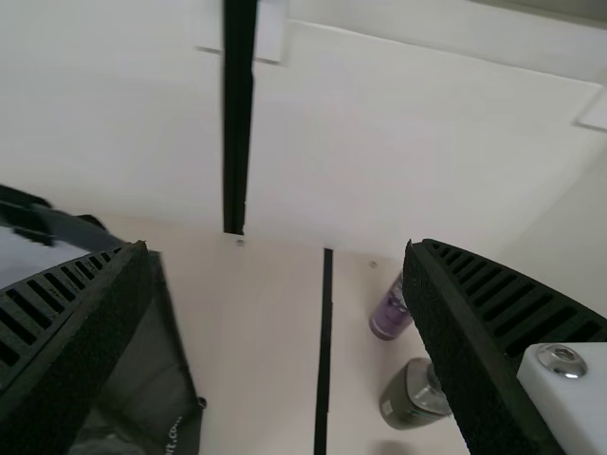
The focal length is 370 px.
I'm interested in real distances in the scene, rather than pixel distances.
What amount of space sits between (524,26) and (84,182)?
66.9 cm

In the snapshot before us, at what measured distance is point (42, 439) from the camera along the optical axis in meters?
0.07

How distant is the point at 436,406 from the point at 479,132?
0.35m

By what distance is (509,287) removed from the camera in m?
0.08

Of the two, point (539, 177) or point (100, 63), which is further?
point (539, 177)

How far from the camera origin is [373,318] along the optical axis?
0.62 m

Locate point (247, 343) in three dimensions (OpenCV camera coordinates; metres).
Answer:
(-0.089, 0.183, 0.583)

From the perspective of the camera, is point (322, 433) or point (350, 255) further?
point (350, 255)

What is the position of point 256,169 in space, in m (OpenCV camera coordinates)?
(-0.074, -0.089, 0.579)

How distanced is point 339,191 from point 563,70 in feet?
1.07

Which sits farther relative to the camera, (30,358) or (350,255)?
(350,255)

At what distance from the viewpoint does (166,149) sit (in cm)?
56.2

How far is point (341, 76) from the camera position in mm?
450

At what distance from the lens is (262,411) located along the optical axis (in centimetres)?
52.4

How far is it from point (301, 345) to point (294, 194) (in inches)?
9.59

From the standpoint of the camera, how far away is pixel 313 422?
52.6 centimetres

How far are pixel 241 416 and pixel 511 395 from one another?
1.728ft

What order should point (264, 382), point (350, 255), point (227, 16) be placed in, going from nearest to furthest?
point (227, 16), point (264, 382), point (350, 255)

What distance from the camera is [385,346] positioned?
0.62 metres

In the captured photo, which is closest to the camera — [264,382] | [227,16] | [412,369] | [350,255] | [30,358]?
[30,358]

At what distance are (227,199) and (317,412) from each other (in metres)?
0.36

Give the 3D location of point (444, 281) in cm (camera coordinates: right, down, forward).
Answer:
(3.4, 1.3, 9.1)

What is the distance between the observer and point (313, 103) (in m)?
0.48
